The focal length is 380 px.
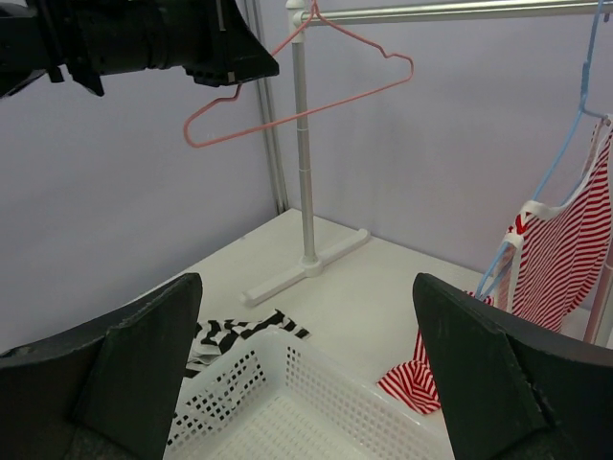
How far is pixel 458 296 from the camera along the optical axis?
11.5 centimetres

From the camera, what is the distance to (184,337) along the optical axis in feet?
0.43

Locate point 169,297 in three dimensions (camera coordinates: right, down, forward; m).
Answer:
(-0.045, 0.020, 0.118)

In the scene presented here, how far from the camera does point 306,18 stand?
1.867 feet

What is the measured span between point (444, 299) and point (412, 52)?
2.269ft

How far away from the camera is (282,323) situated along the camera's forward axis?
0.72 m

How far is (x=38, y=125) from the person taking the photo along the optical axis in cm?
66.4

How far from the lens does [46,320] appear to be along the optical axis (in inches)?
30.52

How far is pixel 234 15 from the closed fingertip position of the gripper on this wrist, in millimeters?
319

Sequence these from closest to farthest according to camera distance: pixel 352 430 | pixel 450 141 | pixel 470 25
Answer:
pixel 352 430 < pixel 470 25 < pixel 450 141

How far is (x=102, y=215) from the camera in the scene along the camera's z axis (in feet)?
2.61

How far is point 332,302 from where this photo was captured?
30.66 inches

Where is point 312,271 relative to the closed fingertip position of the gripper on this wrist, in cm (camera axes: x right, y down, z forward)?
(0.7, 6.5, 70.3)

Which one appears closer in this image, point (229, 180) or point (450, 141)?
point (450, 141)

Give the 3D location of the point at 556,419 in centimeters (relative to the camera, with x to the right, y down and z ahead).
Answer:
(4.3, 3.2, 6.4)

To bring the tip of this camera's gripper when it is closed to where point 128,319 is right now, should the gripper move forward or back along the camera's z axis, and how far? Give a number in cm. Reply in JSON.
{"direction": "back", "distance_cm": 5.2}

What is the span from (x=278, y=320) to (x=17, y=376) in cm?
67.7

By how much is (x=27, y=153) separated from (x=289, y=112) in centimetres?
58.0

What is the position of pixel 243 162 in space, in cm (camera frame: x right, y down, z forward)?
(-18.2, -19.7, 102.8)

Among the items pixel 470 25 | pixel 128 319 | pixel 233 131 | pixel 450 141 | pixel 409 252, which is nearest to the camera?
pixel 128 319

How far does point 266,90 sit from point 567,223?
78.3 centimetres

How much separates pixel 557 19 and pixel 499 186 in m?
0.28

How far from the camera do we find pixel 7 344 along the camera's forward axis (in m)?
0.74

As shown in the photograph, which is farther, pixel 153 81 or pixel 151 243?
pixel 151 243

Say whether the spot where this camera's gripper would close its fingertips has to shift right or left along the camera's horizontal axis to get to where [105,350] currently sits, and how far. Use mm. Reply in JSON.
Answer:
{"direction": "left", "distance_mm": 43}

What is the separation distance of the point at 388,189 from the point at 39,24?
2.357 ft

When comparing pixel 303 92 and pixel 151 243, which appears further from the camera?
pixel 151 243
